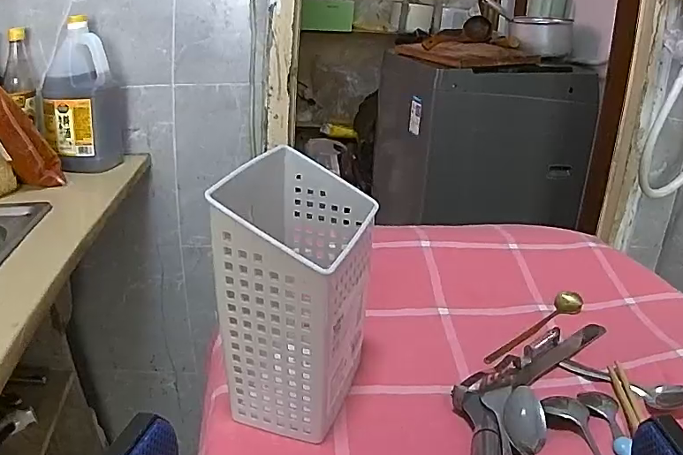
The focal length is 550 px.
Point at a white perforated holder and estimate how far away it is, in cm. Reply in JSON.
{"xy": [288, 298], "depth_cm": 30.0}
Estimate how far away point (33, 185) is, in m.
0.68
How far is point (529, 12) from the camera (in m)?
1.61
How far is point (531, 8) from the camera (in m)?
1.61
